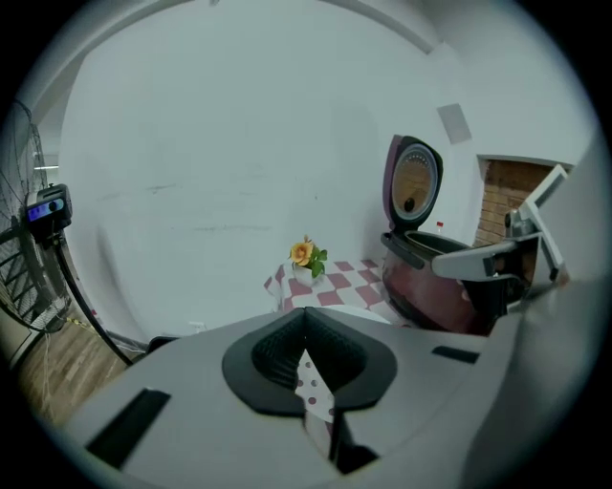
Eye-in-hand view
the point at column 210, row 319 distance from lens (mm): 551
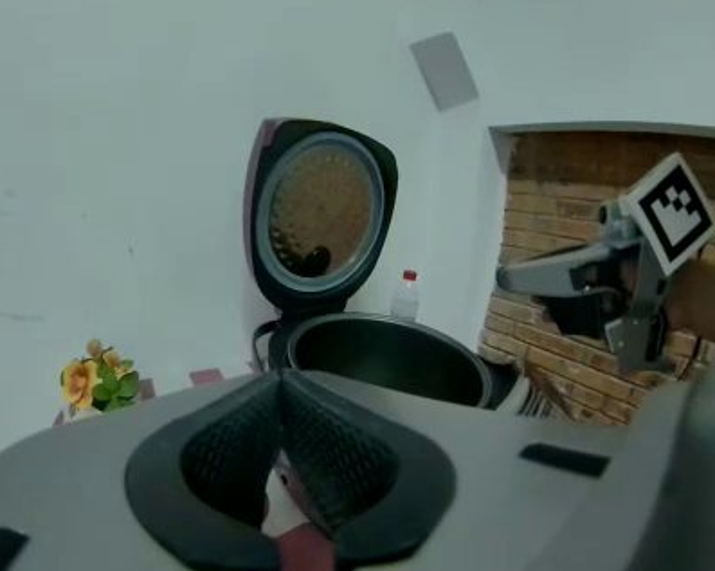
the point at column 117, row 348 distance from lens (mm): 357
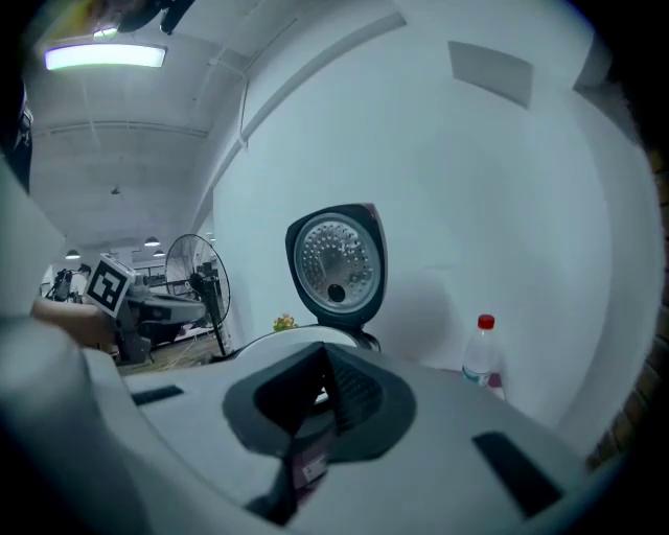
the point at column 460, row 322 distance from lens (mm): 332
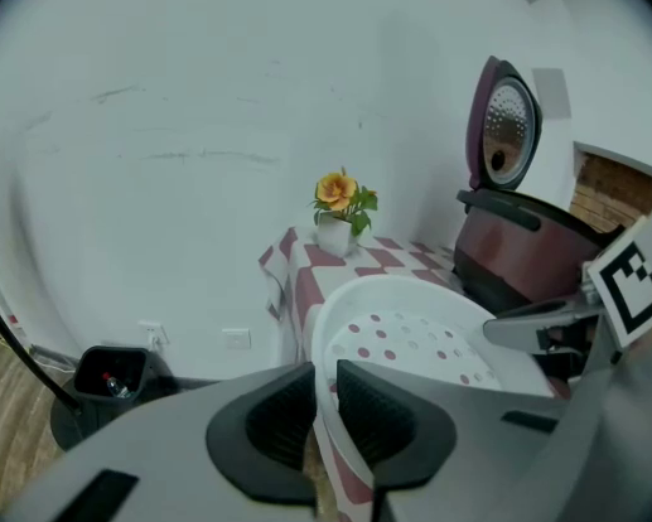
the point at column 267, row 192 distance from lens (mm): 390
